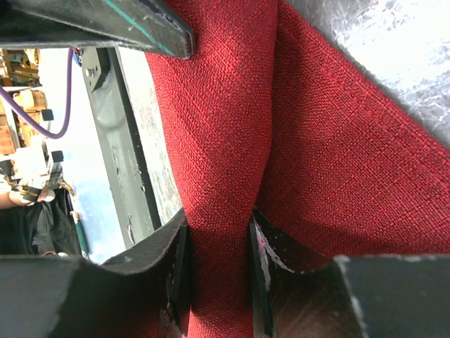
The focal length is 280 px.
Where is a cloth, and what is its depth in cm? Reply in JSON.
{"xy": [275, 124], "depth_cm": 11.9}
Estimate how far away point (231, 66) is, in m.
0.095
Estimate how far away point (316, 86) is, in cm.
10.2
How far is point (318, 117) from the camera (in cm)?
10.4
